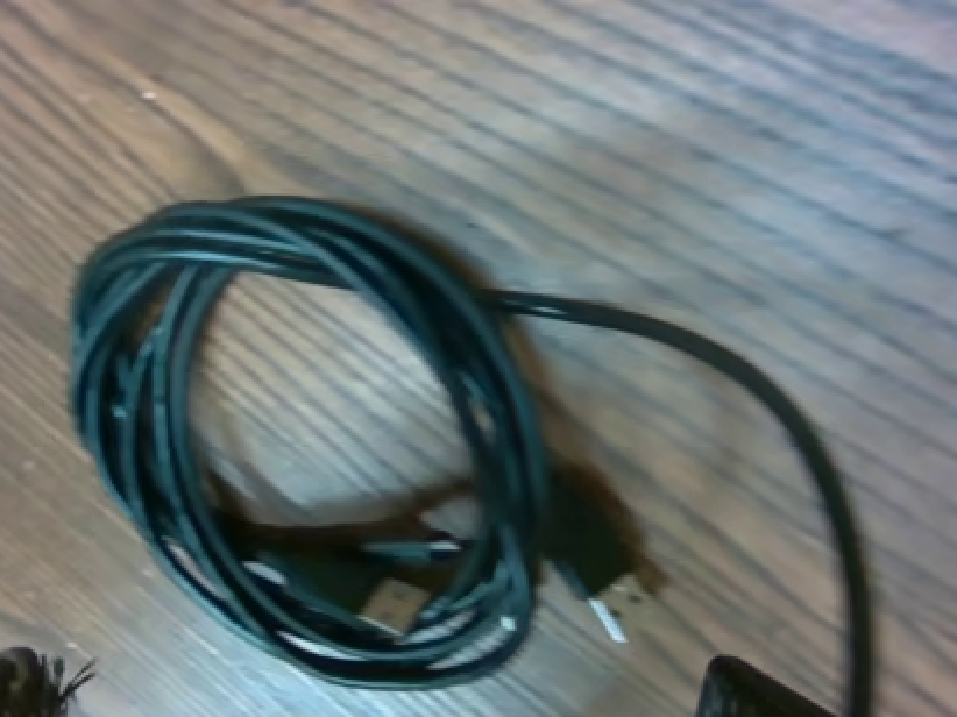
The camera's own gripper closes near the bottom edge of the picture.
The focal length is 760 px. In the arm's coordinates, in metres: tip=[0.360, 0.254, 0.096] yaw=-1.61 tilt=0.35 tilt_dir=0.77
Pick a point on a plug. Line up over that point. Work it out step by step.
Plug: at (587, 534)
Spot straight below the gripper: (478, 503)
Gap right in the picture ≈ 0.024 m
Gap up in the picture ≈ -0.010 m
Picture right, in the arm's axes = (cos(yaw), sin(yaw)) = (cos(-1.61), sin(-1.61)) = (-0.039, -0.999)
Picture up, in the arm's axes = (-sin(yaw), cos(yaw)) = (0.999, -0.039)
Move = gap right × picture right + gap up × picture up = 0.024 × (-0.039, -0.999) + (-0.010) × (0.999, -0.039) = (-0.011, -0.024) m
New position = tip + move = (0.360, 0.254) + (-0.011, -0.024) = (0.349, 0.230) m
Distance to move = √((-0.011)² + (-0.024)²) = 0.026 m
Lined up already (within 0.02 m)? 0.026 ≥ 0.02, so no
